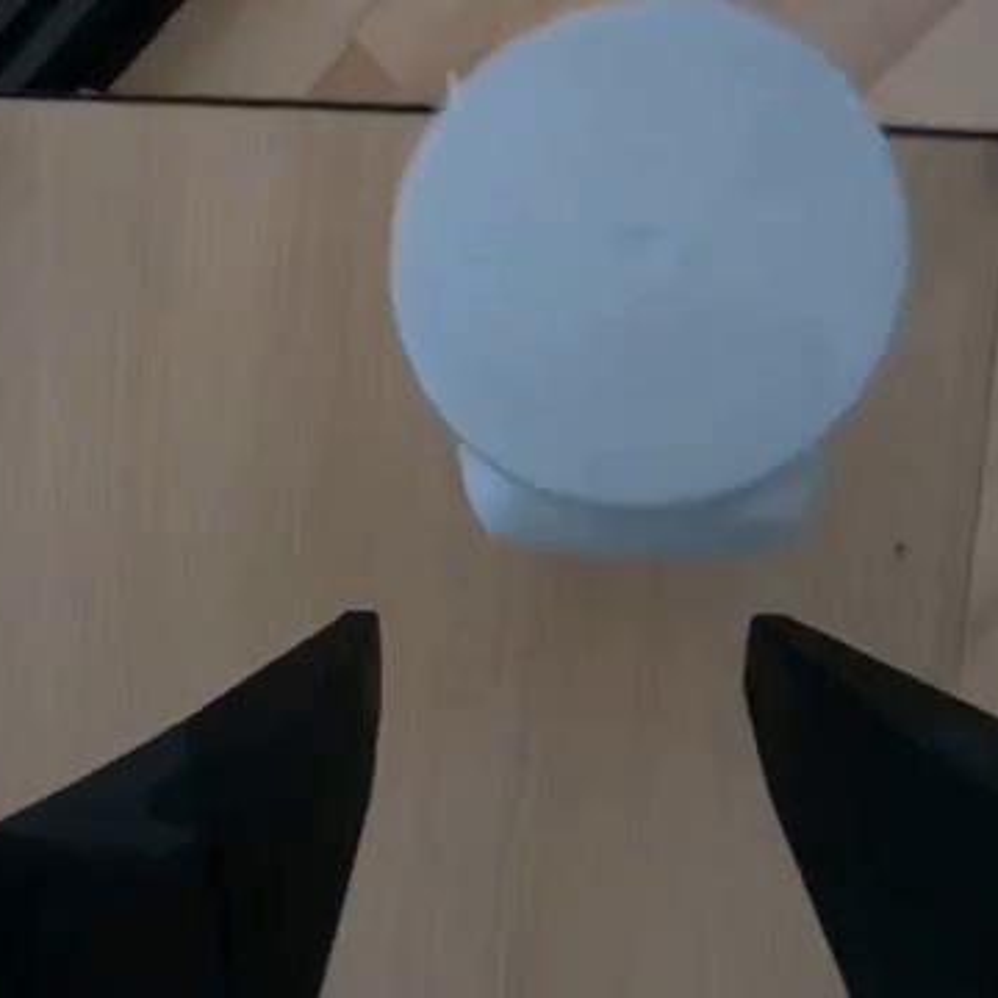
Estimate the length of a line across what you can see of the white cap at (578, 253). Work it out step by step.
Physical size ≈ 3.7 cm
Opposite edges: (395, 253), (905, 253)
Size in pixels = 905 − 395 = 510 px
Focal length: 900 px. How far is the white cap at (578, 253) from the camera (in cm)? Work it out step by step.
Distance = focal length × physical size / size in pixels = 900 × 3.7 / 510 = 6.5 cm
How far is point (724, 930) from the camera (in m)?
0.147
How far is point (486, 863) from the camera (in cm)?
15.3
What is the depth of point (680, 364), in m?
0.065
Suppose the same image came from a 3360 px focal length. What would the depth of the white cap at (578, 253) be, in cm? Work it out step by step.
Distance = focal length × physical size / size in pixels = 3360 × 3.7 / 510 = 24.4 cm
